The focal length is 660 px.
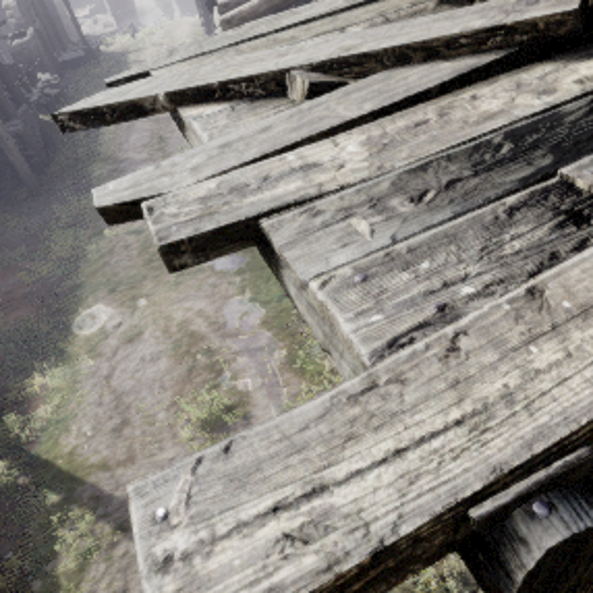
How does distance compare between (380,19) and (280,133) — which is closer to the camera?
(280,133)

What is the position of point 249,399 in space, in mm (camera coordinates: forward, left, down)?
(11884, 713, 1779)

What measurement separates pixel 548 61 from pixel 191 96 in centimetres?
199

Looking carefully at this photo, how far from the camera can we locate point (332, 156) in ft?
8.84

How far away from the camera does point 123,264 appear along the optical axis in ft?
60.7

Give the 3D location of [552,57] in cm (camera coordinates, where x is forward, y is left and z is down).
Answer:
(296, -121, -113)

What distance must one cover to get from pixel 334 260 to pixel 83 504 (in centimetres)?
1006

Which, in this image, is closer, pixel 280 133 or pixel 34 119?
pixel 280 133

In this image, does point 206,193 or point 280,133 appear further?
point 280,133

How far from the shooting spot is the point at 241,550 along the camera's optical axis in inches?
49.2

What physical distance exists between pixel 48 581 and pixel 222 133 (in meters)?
8.59

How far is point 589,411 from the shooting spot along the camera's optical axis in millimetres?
1192

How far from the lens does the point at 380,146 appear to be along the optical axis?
266 centimetres

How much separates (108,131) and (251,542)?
30.3 metres

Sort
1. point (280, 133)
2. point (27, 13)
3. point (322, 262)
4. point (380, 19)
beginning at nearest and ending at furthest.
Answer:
point (322, 262) → point (280, 133) → point (380, 19) → point (27, 13)

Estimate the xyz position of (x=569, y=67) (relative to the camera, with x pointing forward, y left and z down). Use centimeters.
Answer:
(281, -123, -103)

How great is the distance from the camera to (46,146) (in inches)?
1153

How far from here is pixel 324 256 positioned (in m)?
2.09

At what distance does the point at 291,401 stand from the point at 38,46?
3105 centimetres

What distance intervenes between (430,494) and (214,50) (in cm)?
444

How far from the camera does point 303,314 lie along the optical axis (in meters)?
2.18

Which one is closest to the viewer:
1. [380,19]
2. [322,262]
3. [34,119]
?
[322,262]

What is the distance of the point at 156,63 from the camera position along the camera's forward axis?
16.8 feet
